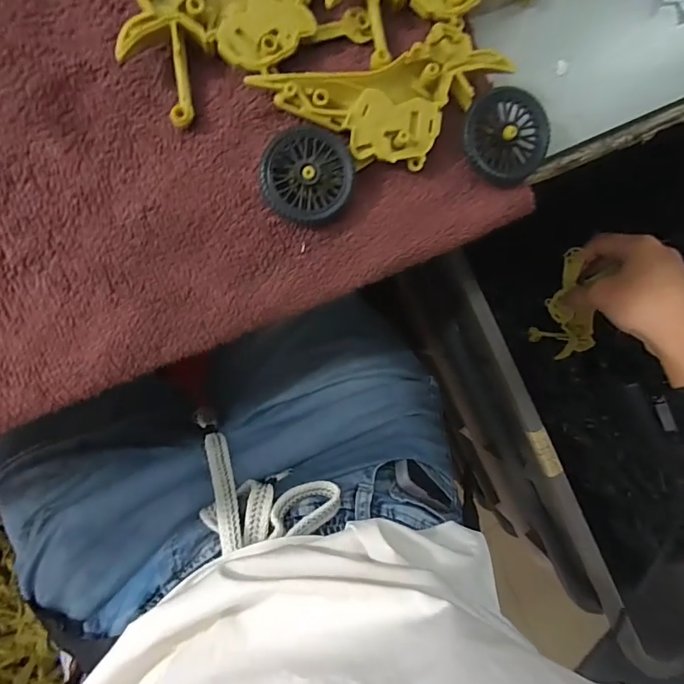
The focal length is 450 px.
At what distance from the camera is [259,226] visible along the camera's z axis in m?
0.185

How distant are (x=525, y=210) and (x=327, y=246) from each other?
9.0 centimetres

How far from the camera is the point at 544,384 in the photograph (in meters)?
0.427

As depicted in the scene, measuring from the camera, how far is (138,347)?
181 mm

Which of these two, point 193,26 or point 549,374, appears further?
point 549,374

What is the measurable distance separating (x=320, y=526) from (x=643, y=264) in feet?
0.970

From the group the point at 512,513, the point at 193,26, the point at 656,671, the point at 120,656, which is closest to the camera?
the point at 193,26

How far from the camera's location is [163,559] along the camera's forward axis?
0.292m

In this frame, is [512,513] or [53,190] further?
[512,513]

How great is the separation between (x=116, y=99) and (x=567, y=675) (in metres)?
0.306

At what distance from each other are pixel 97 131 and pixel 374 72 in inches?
4.49

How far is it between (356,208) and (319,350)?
210mm

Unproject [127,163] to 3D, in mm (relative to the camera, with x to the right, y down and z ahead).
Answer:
(-86, -72, 180)

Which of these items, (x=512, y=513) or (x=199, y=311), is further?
(x=512, y=513)

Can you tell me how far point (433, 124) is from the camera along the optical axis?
0.614 ft

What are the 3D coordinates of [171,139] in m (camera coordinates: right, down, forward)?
(-0.069, -0.082, 0.181)

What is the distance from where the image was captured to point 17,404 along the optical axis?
0.577 ft

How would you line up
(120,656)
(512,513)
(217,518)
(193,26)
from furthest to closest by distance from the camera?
(512,513), (217,518), (120,656), (193,26)

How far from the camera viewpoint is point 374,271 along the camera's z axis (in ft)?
0.646

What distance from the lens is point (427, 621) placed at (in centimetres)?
21.6

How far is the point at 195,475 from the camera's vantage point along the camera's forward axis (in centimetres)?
33.5

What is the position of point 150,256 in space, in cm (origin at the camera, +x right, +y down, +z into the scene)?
(-7.8, -3.5, 18.1)

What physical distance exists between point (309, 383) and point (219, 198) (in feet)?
0.705
